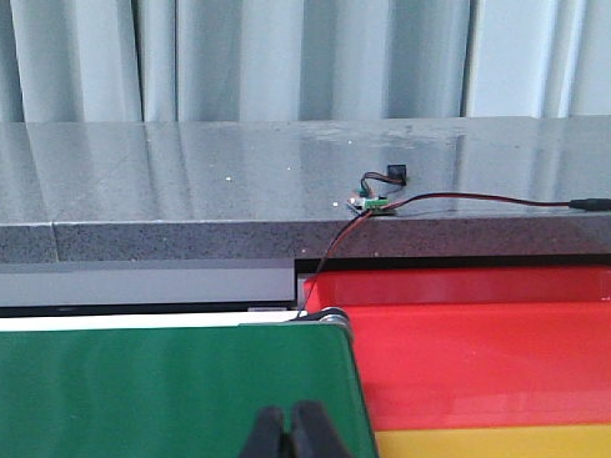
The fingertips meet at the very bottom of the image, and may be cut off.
the green conveyor belt lateral offset from jaws (cm; count left as positive)	10
TCP to the green conveyor belt along tool axis (cm)	20
